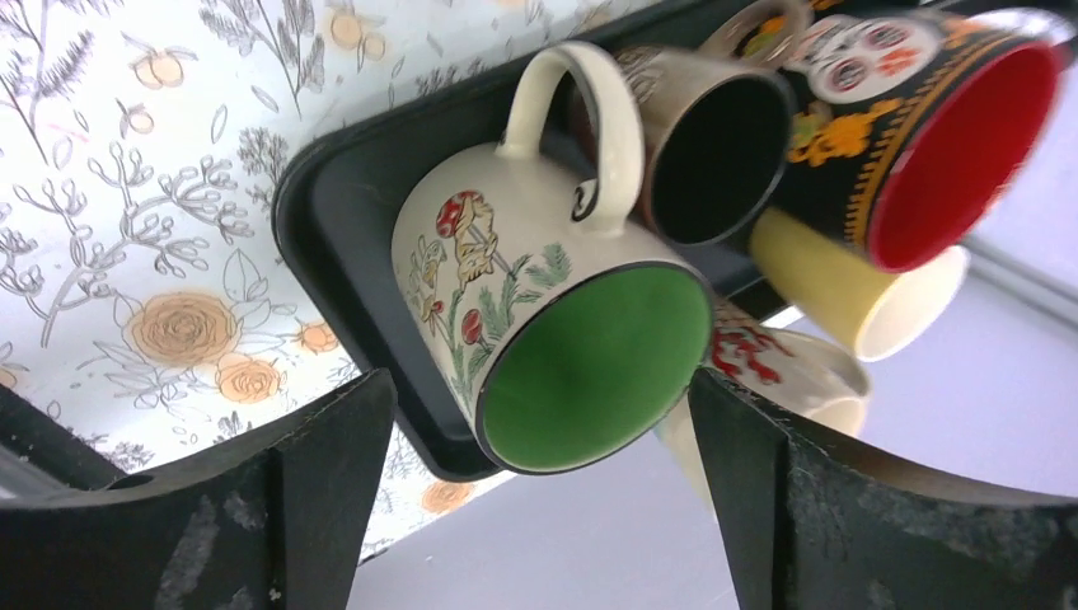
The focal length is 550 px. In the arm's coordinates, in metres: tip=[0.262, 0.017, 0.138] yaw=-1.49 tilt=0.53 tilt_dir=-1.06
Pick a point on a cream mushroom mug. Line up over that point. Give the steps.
Cream mushroom mug: at (509, 292)
Where the gripper would land: (476, 290)
Offset right in the picture ~ 0.008 m
Offset up in the picture ~ 0.002 m
Picture right, in the arm's axes = (cos(yaw), sin(yaw)) = (cos(-1.49), sin(-1.49)) = (0.081, -0.997)
Picture up, in the arm's axes = (-sin(yaw), cos(yaw)) = (0.997, 0.081)
Move = offset right * picture right + offset up * picture up = 0.008 * (0.081, -0.997) + 0.002 * (0.997, 0.081) = (0.003, -0.008) m
New position = tip + move = (0.262, 0.017) + (0.003, -0.008) = (0.265, 0.009) m
Length of the move = sqrt(0.003**2 + (-0.008)**2) = 0.009 m
Lined up before the move (within 0.02 m)? 0.009 < 0.02, so yes
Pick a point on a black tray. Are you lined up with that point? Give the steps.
Black tray: at (337, 216)
Where the gripper would land: (476, 290)
Offset right in the picture ~ -0.030 m
Offset up in the picture ~ -0.006 m (measured in the arm's xy plane; from this camera angle, the point appears above the landing spot)
Picture right, in the arm's axes = (cos(yaw), sin(yaw)) = (cos(-1.49), sin(-1.49)) = (0.081, -0.997)
Picture up, in the arm's axes = (-sin(yaw), cos(yaw)) = (0.997, 0.081)
Move = offset right * picture right + offset up * picture up = -0.030 * (0.081, -0.997) + (-0.006) * (0.997, 0.081) = (-0.008, 0.029) m
New position = tip + move = (0.262, 0.017) + (-0.008, 0.029) = (0.254, 0.046) m
Length of the move = sqrt((-0.008)**2 + 0.029**2) = 0.030 m
Lined up (within 0.02 m)? 0.030 >= 0.02, so no
